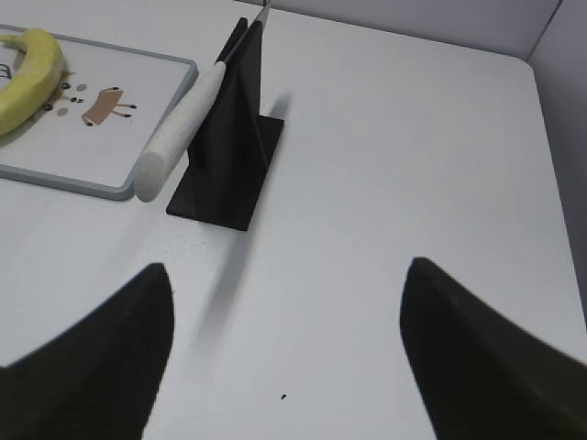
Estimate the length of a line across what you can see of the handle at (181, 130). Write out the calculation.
Actual span ≈ 2.0 cm
Edge pixels: (164, 120), (192, 137)
Span in the image = sqrt((192 - 164)^2 + (137 - 120)^2) = 33 px
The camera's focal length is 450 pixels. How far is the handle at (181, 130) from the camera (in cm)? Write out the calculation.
Depth = focal length * actual span / span in the image = 450 * 2.0 / 33 = 27.3 cm
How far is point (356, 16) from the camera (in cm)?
64.9
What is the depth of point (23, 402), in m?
0.065
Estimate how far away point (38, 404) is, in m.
0.065
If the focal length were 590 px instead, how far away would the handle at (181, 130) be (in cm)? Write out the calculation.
Depth = focal length * actual span / span in the image = 590 * 2.0 / 33 = 35.8 cm
